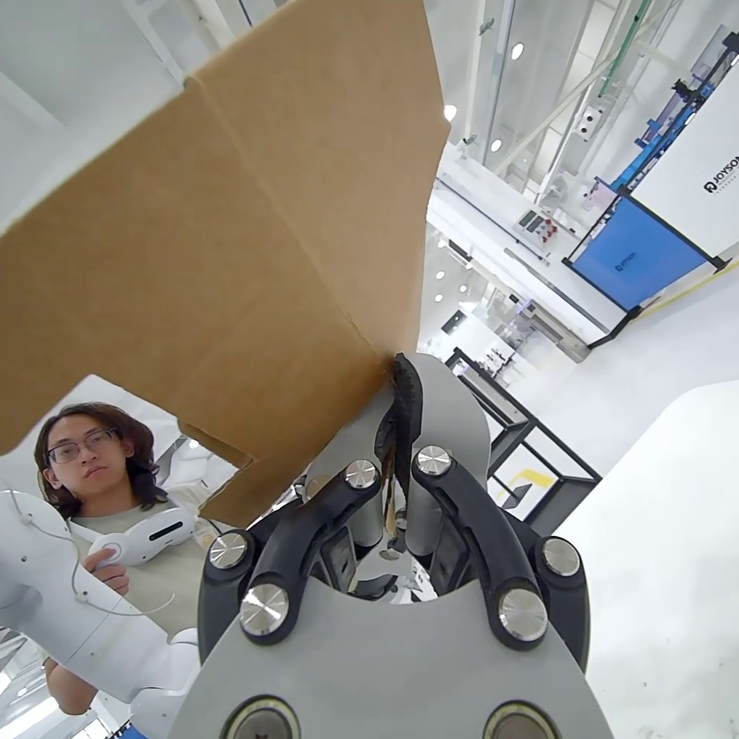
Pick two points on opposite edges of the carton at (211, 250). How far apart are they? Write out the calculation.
True size ≈ 8.3 cm
Edges: (120, 139), (350, 418)
Apparent size = √((350 - 120)² + (418 - 139)²) = 362 px
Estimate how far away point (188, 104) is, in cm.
5.3
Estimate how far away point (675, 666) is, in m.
0.248
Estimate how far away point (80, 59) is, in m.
2.239
